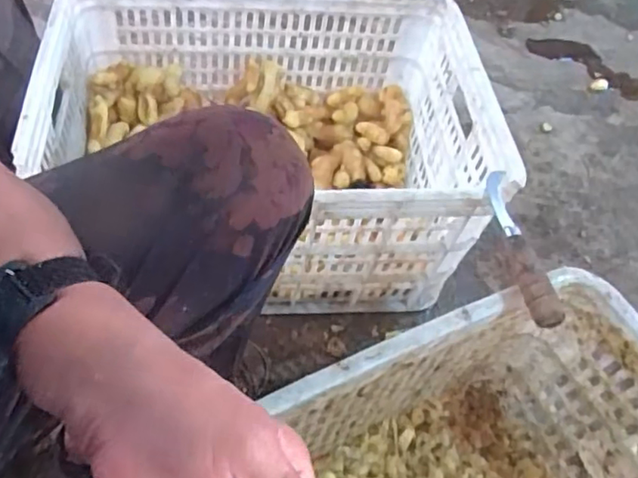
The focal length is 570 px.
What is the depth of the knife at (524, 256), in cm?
55.2
